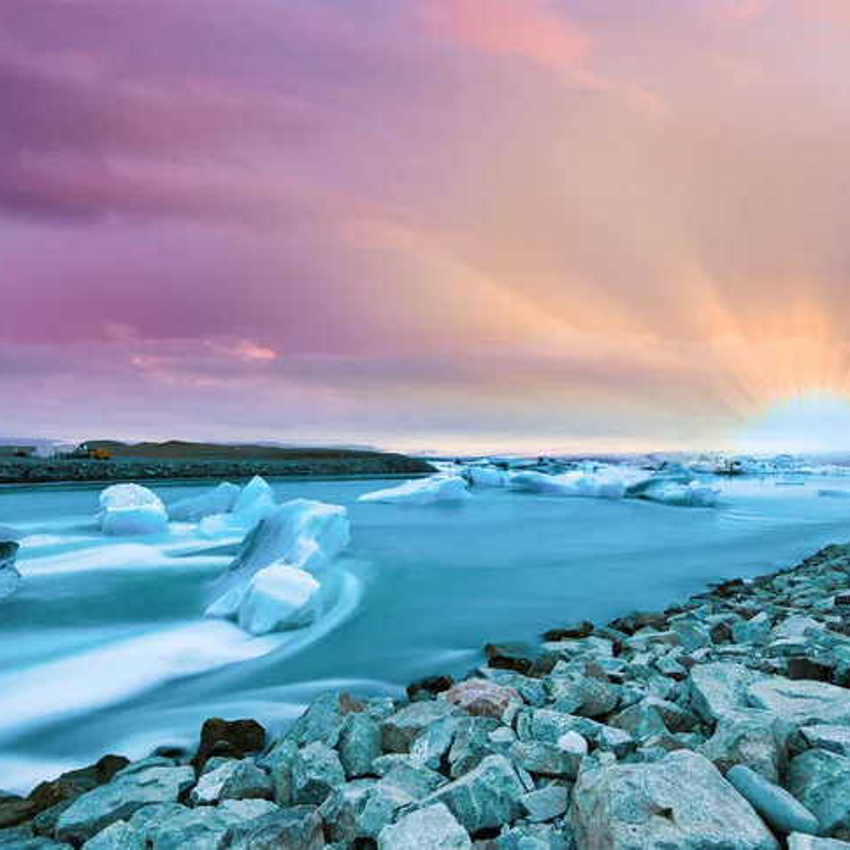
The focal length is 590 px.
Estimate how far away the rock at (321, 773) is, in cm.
277.0
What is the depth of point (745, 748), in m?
2.256
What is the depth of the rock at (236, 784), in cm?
283.4
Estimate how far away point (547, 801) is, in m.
2.309
